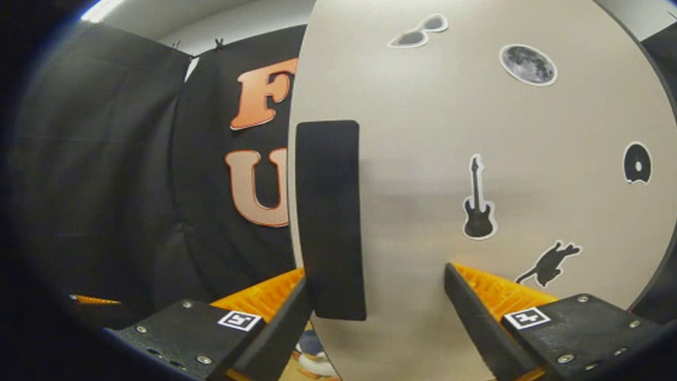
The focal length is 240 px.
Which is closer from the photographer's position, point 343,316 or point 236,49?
point 343,316

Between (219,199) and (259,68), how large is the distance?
2.110ft

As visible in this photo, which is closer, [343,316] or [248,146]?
[343,316]

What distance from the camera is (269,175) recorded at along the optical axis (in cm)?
90.2

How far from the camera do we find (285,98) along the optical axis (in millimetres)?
862

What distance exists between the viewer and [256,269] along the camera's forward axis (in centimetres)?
82.2

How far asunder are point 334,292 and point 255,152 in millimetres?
867

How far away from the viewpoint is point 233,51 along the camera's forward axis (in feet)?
2.68

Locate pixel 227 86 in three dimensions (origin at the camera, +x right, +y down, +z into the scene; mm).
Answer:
(-508, -491, 851)

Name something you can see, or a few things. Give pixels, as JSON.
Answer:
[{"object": "door", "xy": [499, 197]}]

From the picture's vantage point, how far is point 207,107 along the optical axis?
85.7 cm

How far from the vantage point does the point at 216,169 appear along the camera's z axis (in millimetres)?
909

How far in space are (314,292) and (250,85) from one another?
972 mm

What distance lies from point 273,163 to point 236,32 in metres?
0.87

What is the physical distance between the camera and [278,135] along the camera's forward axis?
2.883 ft

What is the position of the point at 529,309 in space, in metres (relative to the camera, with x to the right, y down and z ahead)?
(0.072, 0.056, 0.058)

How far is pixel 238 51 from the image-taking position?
0.82 metres
